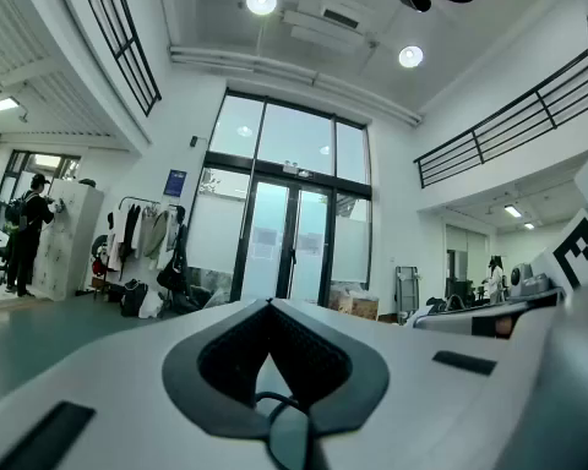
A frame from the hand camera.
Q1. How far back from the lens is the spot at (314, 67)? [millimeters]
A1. It's roughly 3352mm from the lens.

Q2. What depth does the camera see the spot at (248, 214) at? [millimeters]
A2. It's about 3306mm away.

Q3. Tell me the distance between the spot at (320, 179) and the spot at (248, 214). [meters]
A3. About 1.672m apart.

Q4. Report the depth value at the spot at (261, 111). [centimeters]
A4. Close to 357.8cm.

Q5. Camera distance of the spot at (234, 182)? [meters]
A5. 3.278m, roughly.

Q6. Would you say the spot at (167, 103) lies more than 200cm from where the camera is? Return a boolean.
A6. true

